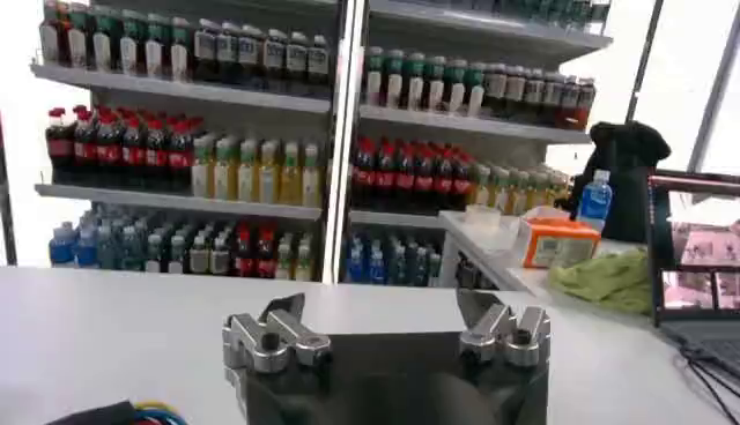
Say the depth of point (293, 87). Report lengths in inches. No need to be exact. 51 inches.
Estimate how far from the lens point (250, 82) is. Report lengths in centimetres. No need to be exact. 126 centimetres.
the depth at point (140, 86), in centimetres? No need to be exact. 118 centimetres.
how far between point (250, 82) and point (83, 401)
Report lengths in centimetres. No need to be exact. 113 centimetres.
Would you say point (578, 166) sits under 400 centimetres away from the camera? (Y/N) Y.
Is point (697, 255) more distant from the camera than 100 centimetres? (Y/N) N.
